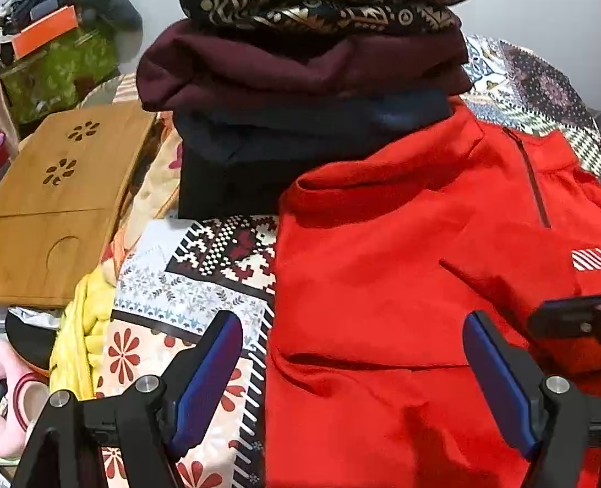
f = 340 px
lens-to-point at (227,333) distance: 10.4 centimeters.
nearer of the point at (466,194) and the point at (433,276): The point at (433,276).
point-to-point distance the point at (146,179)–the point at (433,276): 42.2 centimeters.
